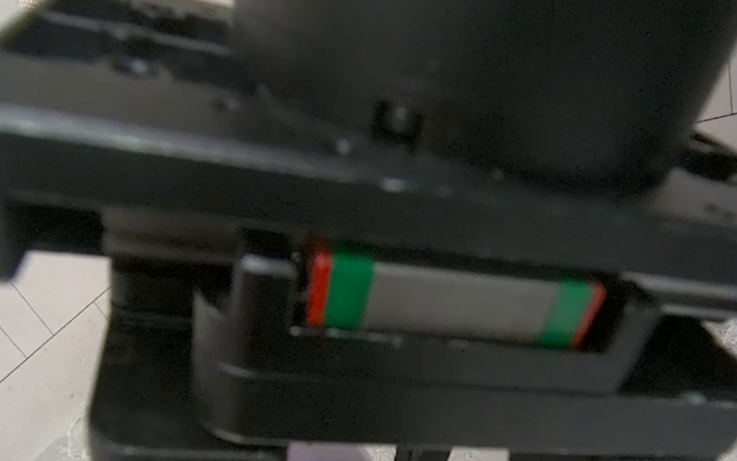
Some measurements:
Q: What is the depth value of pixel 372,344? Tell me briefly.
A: 2.3 in, roughly.
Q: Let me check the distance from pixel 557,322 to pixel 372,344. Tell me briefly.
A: ~0.8 in
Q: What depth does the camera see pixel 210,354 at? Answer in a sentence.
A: It's roughly 2.3 in from the lens.
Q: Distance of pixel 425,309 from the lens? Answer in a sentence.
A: It's roughly 2.4 in from the lens.
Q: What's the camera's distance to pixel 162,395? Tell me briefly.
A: Estimated at 2.6 in.
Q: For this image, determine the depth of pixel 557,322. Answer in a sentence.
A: It's about 2.6 in away.
